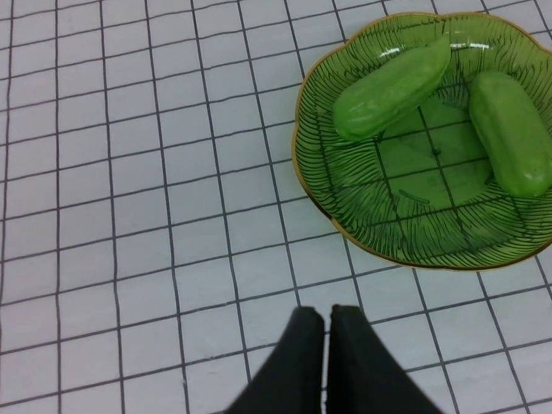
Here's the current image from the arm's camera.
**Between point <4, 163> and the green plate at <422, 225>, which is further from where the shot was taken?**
Point <4, 163> is the more distant one.

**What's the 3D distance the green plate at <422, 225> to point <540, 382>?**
Best guess: 14.4 cm.

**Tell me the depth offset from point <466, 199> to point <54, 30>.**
Depth difference is 14.4 cm.

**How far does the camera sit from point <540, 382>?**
It's about 39.1 cm away.

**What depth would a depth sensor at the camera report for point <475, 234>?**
I'd estimate 43.9 cm.

